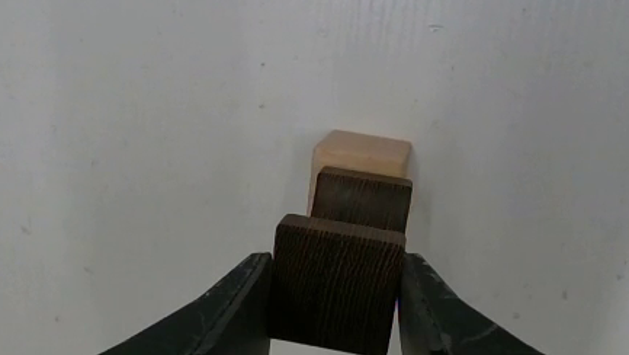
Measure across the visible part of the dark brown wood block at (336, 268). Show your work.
True size ≈ 3.1 cm
Edge pixels: (322, 347), (344, 223)
Apparent size = √((344 − 322)² + (347 − 223)²) = 126 px
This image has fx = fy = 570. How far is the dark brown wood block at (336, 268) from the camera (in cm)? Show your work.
Distance from the camera = focal length × true size / apparent size = 570 × 3.1 / 126 = 14.0 cm
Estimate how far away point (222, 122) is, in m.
0.220
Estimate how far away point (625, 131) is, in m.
0.194
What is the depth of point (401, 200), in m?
0.172
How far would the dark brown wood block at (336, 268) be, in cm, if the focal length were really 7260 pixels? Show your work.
Distance from the camera = focal length × true size / apparent size = 7260 × 3.1 / 126 = 178.6 cm
